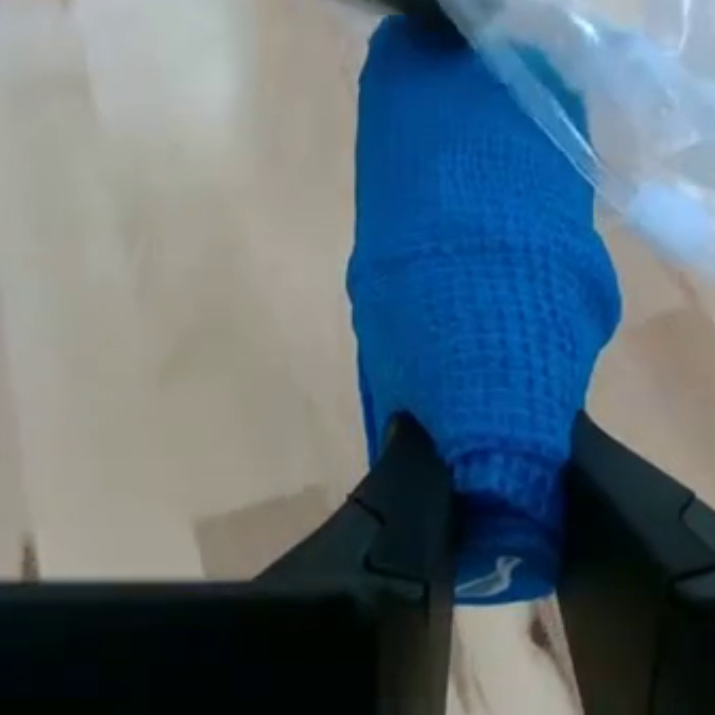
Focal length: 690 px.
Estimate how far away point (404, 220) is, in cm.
11.0
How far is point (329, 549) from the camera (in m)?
0.06
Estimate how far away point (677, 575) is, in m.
0.06
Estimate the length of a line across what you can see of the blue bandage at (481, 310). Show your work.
Actual span ~ 4.4 cm
Opposite edges: (353, 310), (620, 310)
Apparent span = 620 - 353 = 267 px
